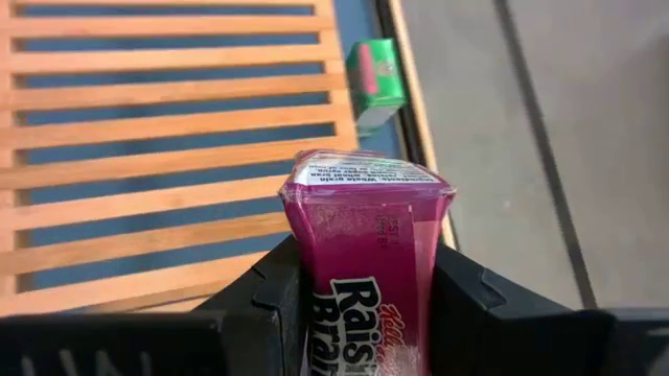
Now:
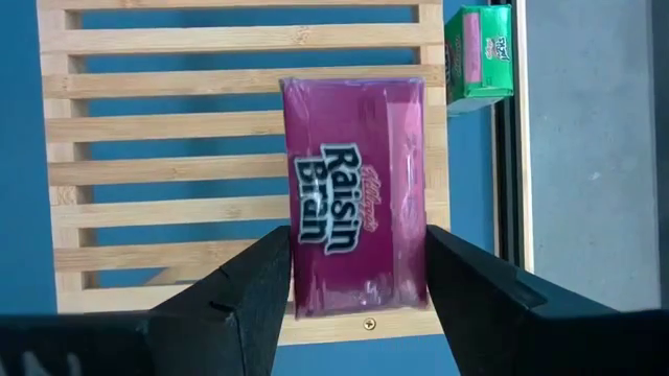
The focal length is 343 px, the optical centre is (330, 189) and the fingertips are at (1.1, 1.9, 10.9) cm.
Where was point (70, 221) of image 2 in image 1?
[3, 225]
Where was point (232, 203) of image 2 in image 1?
[173, 193]
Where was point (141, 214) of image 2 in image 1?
[79, 212]
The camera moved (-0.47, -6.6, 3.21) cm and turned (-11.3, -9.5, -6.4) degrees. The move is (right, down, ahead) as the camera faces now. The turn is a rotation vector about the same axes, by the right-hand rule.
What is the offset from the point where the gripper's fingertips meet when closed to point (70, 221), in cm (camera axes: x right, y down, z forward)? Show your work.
In image 1: (3, 225)
Lens distortion: small
With the camera's turn undone = (3, 225) rotated by (11.3, 9.5, 6.4) degrees = (97, 127)
Shift in y = 127 - 221 = -94 px
Pixels from centre = 127 - 189 = -62 px
Depth = (focal length · move down - pixels from centre · move ahead) / shift = (343 · (-6.6) - (-62) · 3.21) / (-94) = (-2263.8 - (-199.02)) / (-94) = -2064.78 / (-94) = 22.0 cm
Right of the camera ≈ -16.9 cm
Down from the camera ≈ 2.1 cm
From the fingertips = (right, down, depth) - fingertips = (-16.9, 2.1, 22.0) - (1.1, 1.9, 10.9) = (-18.0, 0.2, 11.1) cm
Between the fingers? no
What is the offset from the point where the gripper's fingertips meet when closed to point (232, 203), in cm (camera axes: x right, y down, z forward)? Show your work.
In image 1: (173, 193)
Lens distortion: small
With the camera's turn undone = (173, 193) rotated by (11.3, 9.5, 6.4) degrees = (239, 112)
Shift in y = 112 - 203 = -91 px
Pixels from centre = 112 - 189 = -77 px
Depth = (focal length · move down - pixels from centre · move ahead) / shift = (343 · (-6.6) - (-77) · 3.21) / (-91) = (-2263.8 - (-247.17)) / (-91) = -2016.63 / (-91) = 22.2 cm
Right of the camera = (x - centre x) · depth / focal length = (232 - 330) · 22.2 / 343 = -6.3 cm
Down from the camera = (y - centre y) · depth / focal length = (203 - 189) · 22.2 / 343 = 0.9 cm
From the fingertips = (right, down, depth) - fingertips = (-6.3, 0.9, 22.2) - (1.1, 1.9, 10.9) = (-7.4, -1.0, 11.3) cm
Between the fingers? no
